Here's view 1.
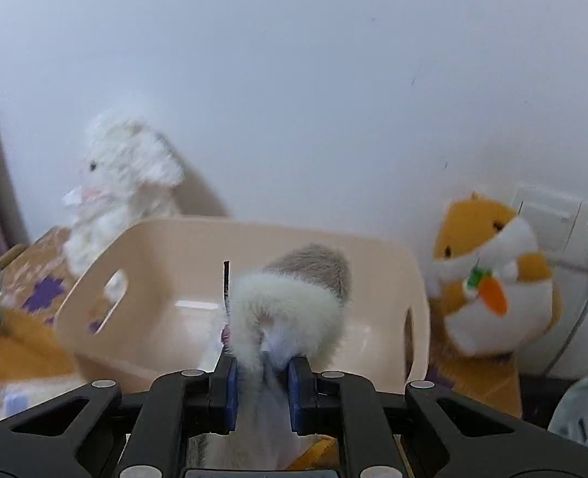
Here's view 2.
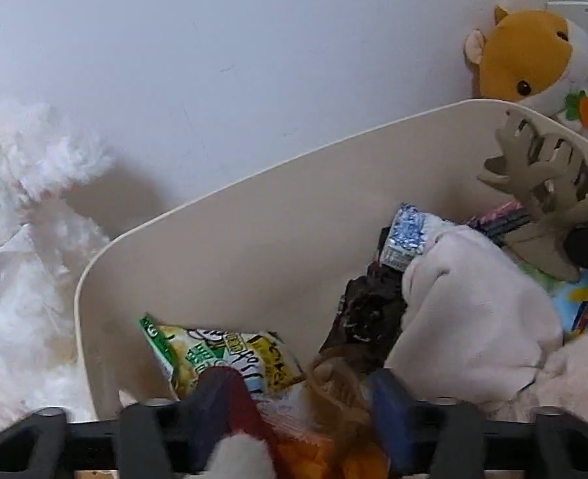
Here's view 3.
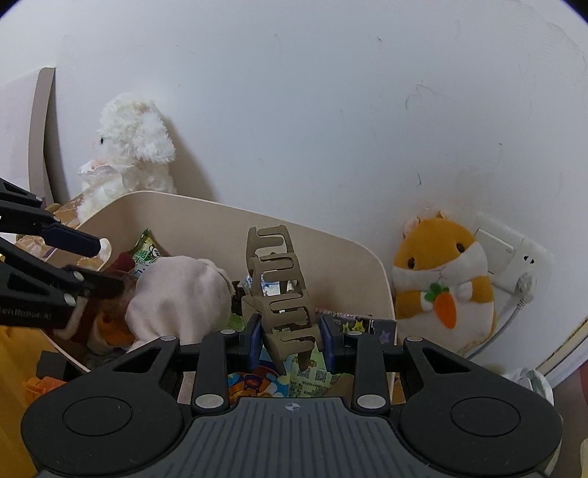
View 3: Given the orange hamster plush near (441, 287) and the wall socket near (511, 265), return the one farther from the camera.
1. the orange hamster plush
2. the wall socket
2

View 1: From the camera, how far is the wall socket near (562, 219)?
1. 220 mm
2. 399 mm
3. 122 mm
2

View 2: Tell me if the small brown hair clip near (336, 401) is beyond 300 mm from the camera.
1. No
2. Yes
1

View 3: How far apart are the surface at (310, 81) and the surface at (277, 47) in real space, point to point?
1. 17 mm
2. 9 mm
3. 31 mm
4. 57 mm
4

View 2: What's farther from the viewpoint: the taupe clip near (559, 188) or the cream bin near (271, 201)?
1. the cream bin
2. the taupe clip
1

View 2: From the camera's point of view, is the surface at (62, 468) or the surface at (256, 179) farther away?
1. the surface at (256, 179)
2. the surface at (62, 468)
1

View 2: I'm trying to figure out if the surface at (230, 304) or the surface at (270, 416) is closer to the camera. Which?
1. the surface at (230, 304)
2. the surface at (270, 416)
2

